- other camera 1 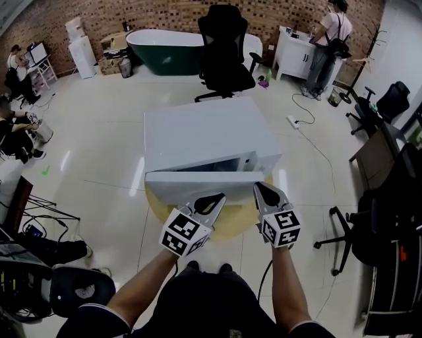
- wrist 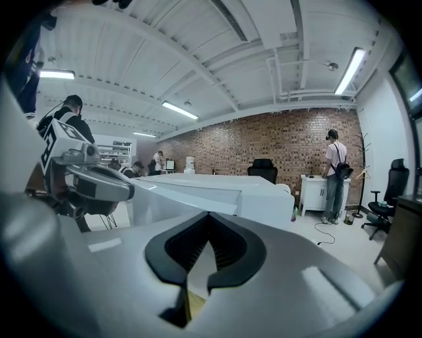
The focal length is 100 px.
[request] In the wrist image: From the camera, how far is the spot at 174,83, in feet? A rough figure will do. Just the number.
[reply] 6
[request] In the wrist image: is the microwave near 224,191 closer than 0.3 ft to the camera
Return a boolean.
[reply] false
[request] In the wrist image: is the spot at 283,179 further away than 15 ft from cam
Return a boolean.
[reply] false
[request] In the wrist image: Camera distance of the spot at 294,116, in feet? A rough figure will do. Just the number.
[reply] 6
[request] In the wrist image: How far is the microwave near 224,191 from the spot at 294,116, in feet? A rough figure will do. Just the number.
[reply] 10
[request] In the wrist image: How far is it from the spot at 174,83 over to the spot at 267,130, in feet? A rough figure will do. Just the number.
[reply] 8
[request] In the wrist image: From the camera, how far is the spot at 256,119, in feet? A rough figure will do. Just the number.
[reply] 8
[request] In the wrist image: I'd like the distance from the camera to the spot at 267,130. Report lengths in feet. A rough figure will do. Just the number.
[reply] 8
